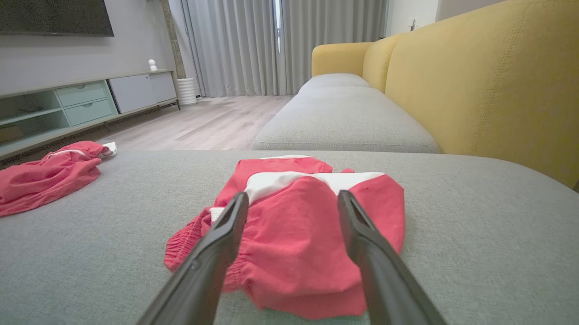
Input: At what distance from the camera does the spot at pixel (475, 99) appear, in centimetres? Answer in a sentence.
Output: The distance from the camera to the spot at pixel (475, 99) comes out to 52 cm.
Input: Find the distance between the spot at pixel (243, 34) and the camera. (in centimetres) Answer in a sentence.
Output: In camera coordinates, the spot at pixel (243, 34) has a depth of 336 cm.
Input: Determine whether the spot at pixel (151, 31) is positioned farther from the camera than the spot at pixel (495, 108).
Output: yes
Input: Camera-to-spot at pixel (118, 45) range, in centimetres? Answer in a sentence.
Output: The estimated depth of the spot at pixel (118, 45) from the camera is 237 cm.
